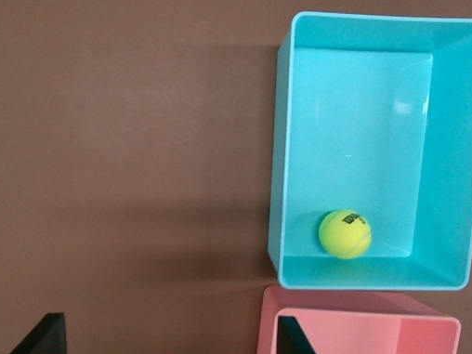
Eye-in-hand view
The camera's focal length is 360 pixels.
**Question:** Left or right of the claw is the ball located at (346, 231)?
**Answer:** Right

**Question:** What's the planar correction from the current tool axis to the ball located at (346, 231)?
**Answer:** Right: 212 millimetres; down: 28 millimetres

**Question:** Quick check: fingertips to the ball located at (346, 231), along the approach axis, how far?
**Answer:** Approximately 315 millimetres

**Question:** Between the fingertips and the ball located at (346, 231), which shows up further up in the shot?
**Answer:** The ball located at (346, 231)

